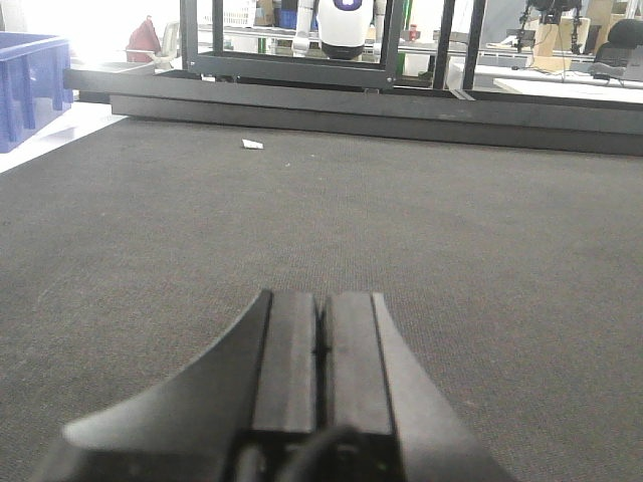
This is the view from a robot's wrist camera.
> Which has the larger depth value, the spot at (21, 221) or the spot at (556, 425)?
the spot at (21, 221)
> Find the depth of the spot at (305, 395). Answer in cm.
7.9 centimeters
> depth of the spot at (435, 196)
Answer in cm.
64.9 centimeters
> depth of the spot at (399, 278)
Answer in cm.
43.7 centimeters
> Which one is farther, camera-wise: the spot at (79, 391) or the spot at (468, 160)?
the spot at (468, 160)
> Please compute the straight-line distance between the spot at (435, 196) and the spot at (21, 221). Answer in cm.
47.6 centimeters
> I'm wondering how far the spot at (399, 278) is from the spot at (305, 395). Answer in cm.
36.8 centimeters
